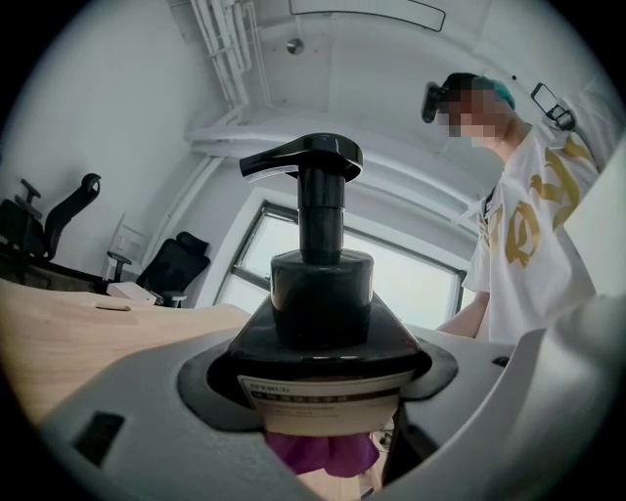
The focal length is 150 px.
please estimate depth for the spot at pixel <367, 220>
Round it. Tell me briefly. It's about 1.3 m away.
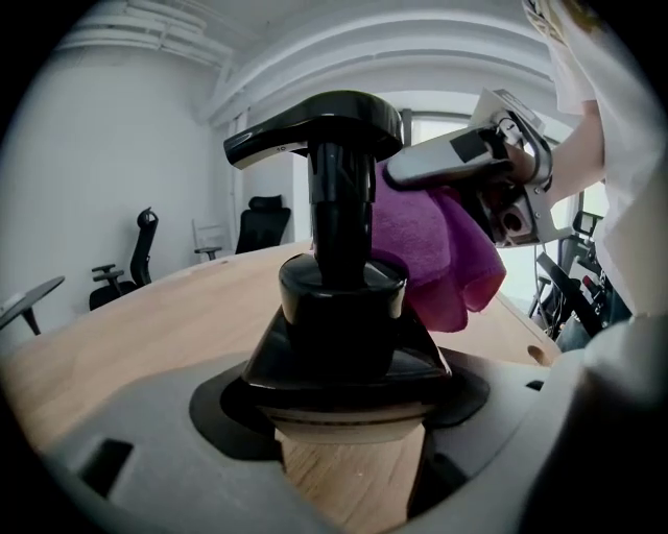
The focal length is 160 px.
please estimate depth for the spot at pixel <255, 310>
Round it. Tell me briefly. It's about 0.2 m away.
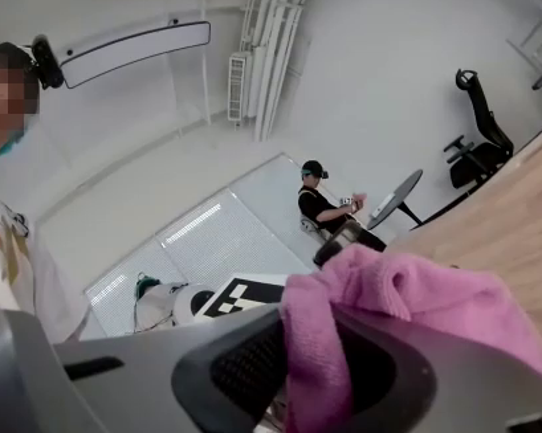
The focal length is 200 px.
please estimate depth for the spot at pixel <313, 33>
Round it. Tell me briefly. It's about 1.8 m away.
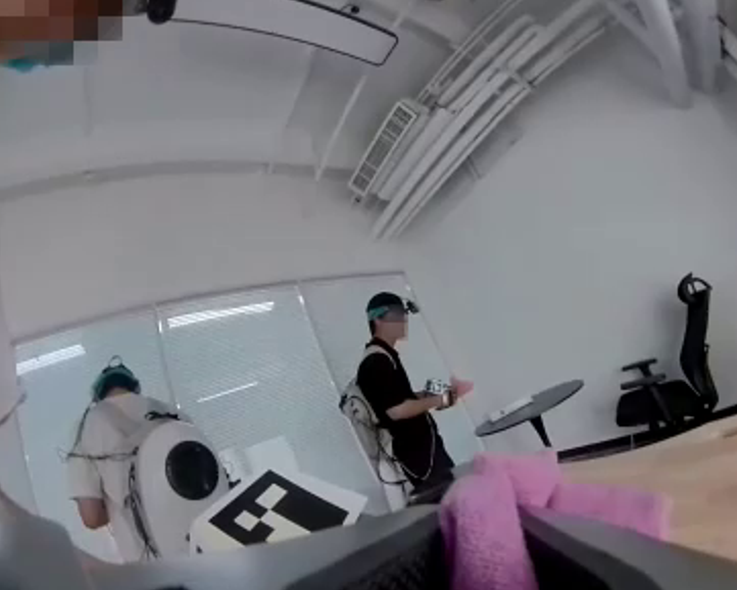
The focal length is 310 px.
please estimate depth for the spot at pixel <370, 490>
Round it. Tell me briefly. It's about 2.0 m away.
